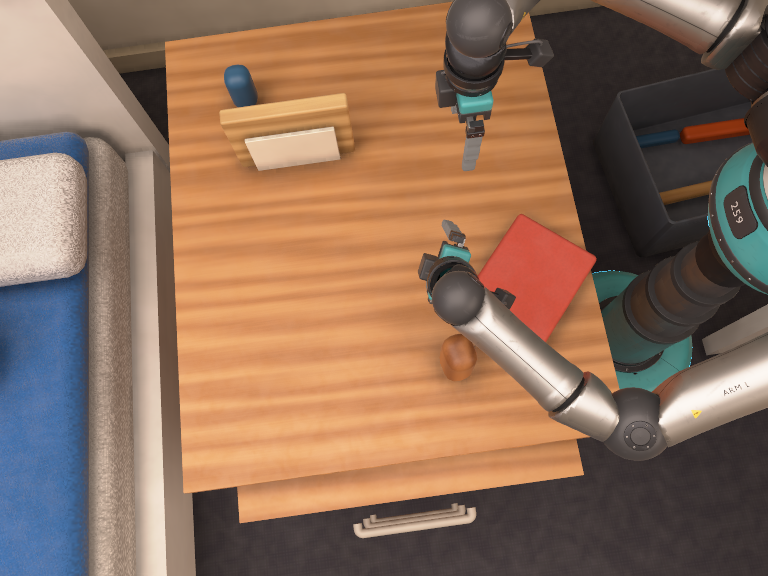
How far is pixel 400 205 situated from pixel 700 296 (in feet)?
1.824

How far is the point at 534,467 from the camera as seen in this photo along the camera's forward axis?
3.842ft

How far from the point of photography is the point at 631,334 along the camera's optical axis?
141.0 centimetres

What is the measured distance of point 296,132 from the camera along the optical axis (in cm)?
117.2

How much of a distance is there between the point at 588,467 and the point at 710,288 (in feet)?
3.132

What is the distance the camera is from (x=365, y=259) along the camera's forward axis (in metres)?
1.214

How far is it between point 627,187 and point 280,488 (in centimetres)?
143.5

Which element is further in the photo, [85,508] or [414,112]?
[85,508]

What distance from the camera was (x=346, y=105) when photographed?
1.129m

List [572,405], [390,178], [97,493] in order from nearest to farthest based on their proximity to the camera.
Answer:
[572,405]
[390,178]
[97,493]

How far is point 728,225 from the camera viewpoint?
0.918m

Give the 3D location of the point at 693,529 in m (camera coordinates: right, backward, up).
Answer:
(0.868, -1.862, -0.678)

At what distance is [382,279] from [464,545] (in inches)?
40.46

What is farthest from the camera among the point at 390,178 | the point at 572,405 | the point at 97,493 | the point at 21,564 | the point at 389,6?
the point at 389,6

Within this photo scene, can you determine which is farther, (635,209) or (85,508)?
(635,209)

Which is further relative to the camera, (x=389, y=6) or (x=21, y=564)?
(x=389, y=6)

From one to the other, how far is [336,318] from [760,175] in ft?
2.256

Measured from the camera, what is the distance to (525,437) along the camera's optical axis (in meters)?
1.109

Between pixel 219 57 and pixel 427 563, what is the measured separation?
4.659ft

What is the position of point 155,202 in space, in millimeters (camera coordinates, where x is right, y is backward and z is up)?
(-649, -1884, 243)

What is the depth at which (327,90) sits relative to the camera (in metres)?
1.322

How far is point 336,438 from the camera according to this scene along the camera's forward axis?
1.121 metres

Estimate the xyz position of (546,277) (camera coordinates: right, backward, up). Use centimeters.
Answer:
(28.4, -116.1, 1.8)
